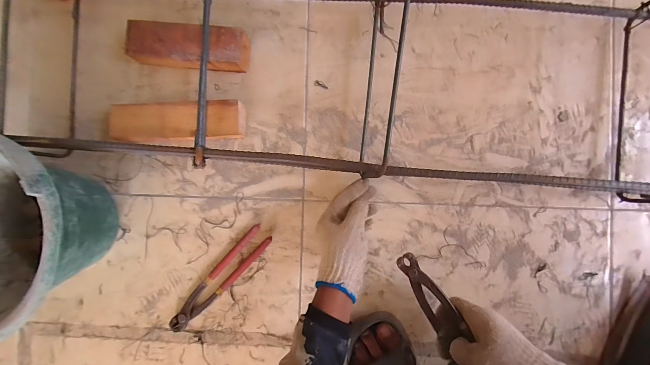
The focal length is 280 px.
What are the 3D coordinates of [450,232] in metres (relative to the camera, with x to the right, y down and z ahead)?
(0.212, 0.083, 0.470)

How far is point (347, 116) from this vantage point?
0.485 metres

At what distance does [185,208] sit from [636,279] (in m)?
0.761

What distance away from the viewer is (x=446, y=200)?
0.472 metres

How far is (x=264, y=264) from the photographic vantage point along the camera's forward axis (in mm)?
491

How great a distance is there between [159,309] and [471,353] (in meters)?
0.498

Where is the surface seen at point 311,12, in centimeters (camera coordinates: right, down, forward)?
(-2.5, -30.3, 49.5)

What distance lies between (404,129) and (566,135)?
0.265 meters

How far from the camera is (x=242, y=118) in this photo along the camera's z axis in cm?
47.6

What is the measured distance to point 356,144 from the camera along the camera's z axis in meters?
0.483

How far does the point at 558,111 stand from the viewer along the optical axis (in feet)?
1.521

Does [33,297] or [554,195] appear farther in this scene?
[554,195]

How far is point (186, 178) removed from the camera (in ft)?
1.650

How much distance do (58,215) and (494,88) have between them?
0.660 meters

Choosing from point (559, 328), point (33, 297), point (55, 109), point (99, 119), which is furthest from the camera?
point (55, 109)

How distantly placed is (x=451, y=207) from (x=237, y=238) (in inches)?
14.75

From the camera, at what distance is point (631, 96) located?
0.459 m

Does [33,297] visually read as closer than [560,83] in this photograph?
Yes

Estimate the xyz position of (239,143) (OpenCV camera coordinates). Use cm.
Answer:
(-15.2, -7.1, 49.8)

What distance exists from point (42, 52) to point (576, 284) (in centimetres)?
107.2

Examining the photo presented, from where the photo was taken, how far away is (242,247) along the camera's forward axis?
1.604 feet

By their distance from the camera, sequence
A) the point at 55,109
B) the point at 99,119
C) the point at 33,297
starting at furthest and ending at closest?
the point at 55,109 → the point at 99,119 → the point at 33,297

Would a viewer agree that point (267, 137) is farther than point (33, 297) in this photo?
Yes
